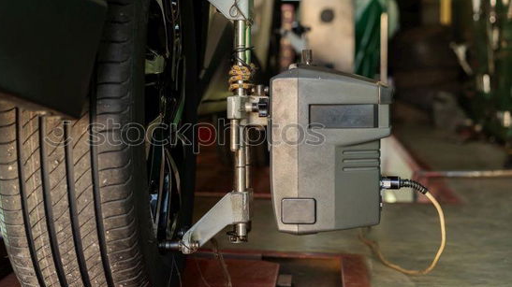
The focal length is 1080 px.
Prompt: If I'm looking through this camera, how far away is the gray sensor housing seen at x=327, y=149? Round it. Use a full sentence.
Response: The distance from the camera to the gray sensor housing seen at x=327, y=149 is 1.59 m.

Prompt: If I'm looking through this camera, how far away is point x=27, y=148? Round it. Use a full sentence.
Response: The distance from the camera to point x=27, y=148 is 1.50 m.

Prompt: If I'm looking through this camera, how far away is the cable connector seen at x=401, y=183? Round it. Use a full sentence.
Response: The distance from the camera to the cable connector seen at x=401, y=183 is 1.73 m.

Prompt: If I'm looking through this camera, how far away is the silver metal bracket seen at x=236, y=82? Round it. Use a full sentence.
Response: The distance from the camera to the silver metal bracket seen at x=236, y=82 is 1.69 m.

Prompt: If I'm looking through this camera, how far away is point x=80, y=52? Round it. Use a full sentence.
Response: The distance from the camera to point x=80, y=52 is 1.33 m.

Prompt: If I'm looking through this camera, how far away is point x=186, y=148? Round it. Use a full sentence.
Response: The distance from the camera to point x=186, y=148 is 1.92 m.

